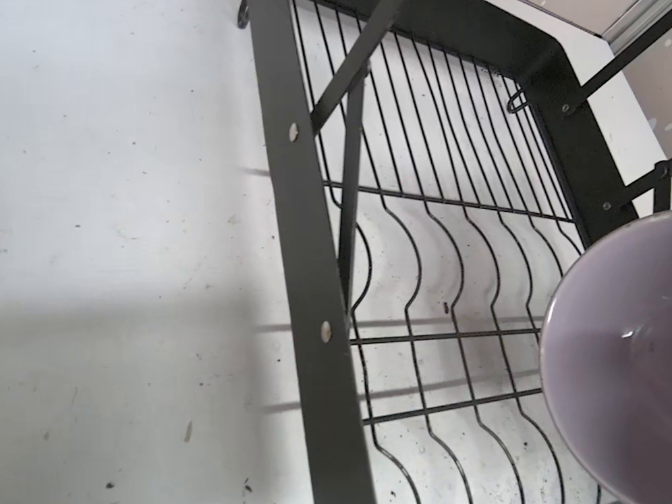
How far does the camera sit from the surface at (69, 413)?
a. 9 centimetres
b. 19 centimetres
b
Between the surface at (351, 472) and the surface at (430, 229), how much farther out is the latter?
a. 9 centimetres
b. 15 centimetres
b
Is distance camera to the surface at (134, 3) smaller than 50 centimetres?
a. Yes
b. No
a
